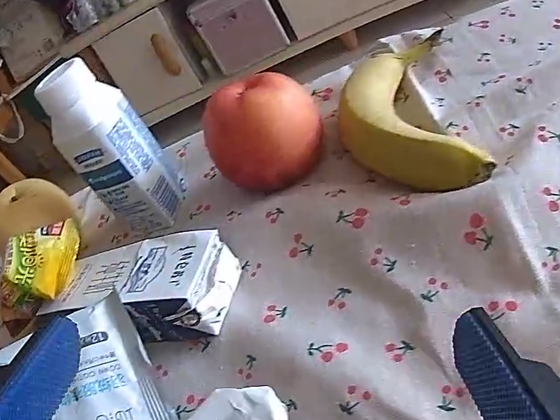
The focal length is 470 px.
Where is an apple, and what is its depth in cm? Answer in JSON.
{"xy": [263, 128], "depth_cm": 27.8}
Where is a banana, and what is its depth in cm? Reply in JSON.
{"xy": [403, 132], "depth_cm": 24.1}
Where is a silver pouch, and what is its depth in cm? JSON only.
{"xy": [112, 408], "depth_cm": 20.1}
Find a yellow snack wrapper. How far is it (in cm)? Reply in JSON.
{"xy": [41, 260], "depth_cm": 27.8}
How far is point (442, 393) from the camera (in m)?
0.163
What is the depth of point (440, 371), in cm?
17.2
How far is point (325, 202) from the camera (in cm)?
26.2
